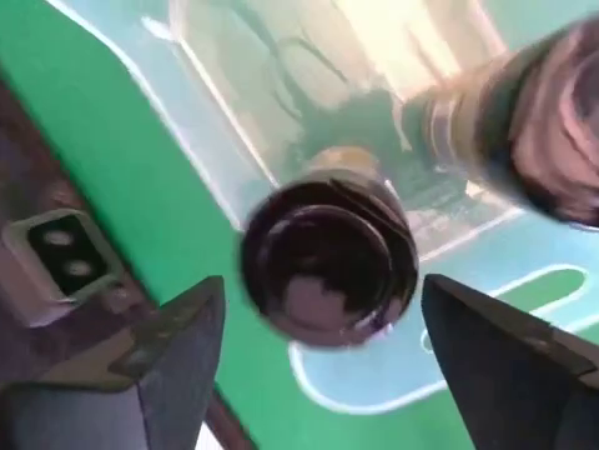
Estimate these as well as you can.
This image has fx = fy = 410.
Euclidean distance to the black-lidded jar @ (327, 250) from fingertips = 17 mm
